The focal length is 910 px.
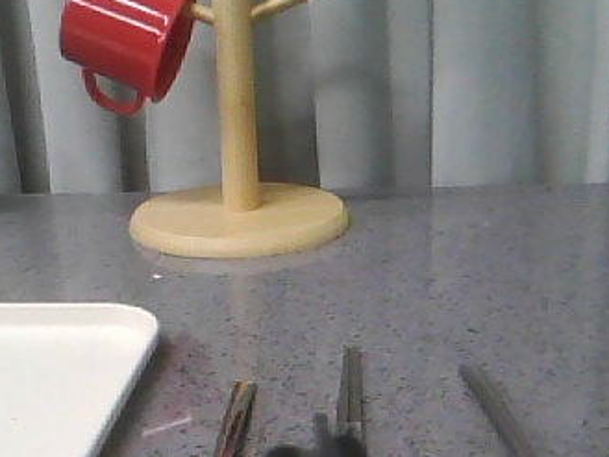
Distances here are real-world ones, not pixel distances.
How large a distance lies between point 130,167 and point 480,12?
0.295 m

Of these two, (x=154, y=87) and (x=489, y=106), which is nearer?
(x=154, y=87)

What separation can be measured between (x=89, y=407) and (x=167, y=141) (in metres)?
0.370

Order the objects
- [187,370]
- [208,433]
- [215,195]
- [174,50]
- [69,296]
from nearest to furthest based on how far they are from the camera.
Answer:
1. [208,433]
2. [187,370]
3. [69,296]
4. [174,50]
5. [215,195]

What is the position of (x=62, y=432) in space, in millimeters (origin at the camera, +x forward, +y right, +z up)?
(352, -94, -79)

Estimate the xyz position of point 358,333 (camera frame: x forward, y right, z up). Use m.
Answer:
(0.440, 0.026, -0.051)

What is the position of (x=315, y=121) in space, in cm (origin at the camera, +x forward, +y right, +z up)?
(71.1, 0.9, 8.3)

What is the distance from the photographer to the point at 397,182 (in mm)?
721

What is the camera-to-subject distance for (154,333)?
413 millimetres

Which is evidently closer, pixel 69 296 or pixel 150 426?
pixel 150 426

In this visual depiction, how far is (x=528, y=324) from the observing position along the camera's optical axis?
1.462 feet

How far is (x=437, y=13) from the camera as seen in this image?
0.670 m

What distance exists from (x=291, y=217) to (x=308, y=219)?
0.040ft

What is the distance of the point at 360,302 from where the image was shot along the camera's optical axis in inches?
18.87

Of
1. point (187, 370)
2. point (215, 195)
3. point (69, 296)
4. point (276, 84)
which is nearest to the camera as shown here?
point (187, 370)

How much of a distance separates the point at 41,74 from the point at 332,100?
22.2 centimetres

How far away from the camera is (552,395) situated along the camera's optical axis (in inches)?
14.71

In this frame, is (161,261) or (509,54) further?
(509,54)

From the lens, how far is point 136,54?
56.8cm

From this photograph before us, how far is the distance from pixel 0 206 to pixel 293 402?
38.0cm

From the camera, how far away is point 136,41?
1.856 ft

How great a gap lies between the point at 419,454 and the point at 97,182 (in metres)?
0.461

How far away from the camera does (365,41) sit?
686mm
